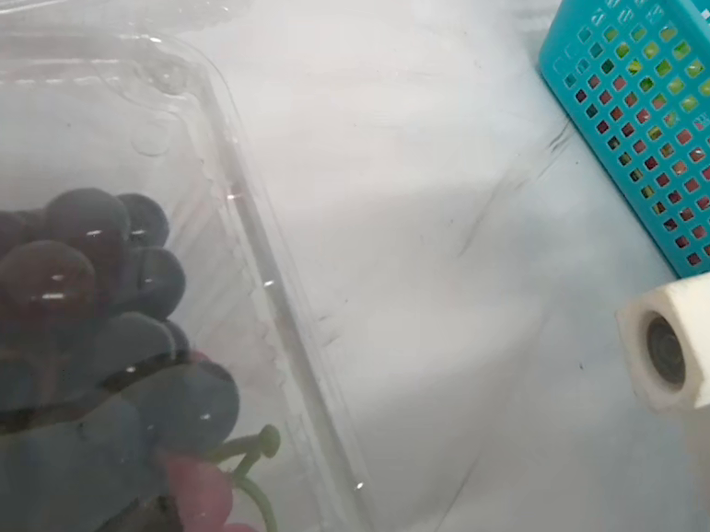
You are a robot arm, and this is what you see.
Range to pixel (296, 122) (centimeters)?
26.0
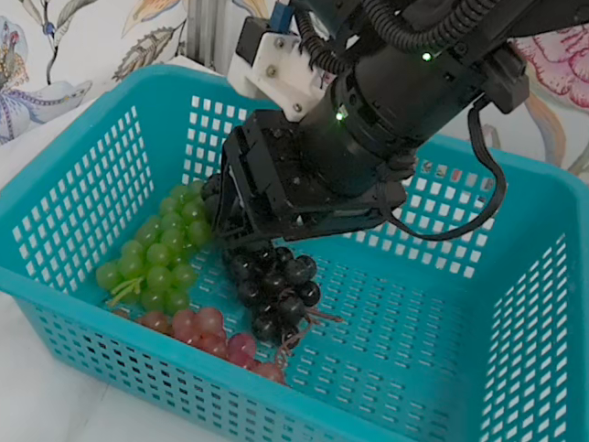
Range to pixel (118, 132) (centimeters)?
45.9
